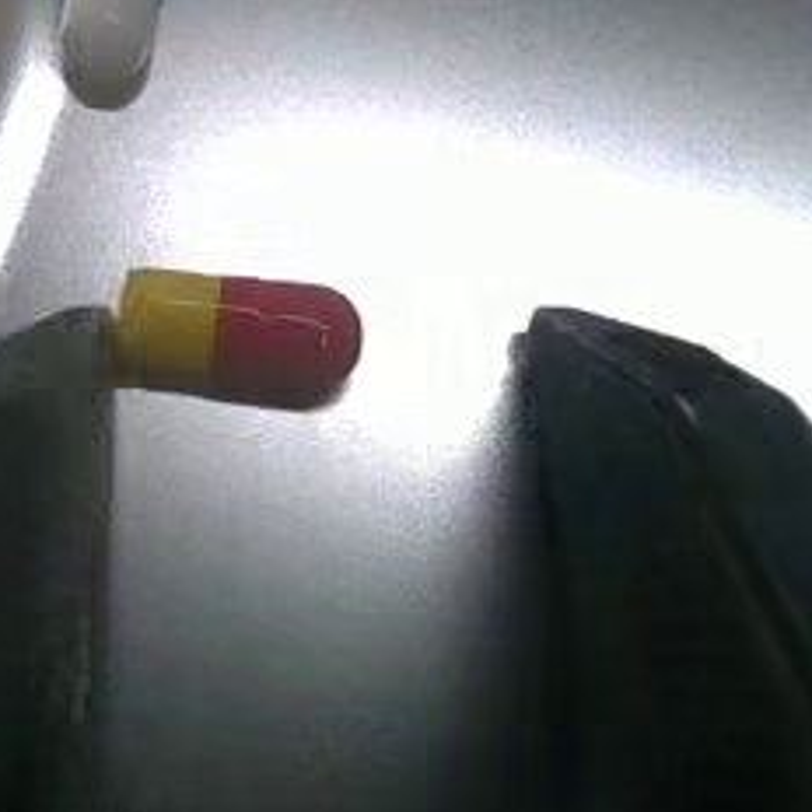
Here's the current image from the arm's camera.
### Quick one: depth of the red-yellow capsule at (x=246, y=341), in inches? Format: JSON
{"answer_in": 4.0}

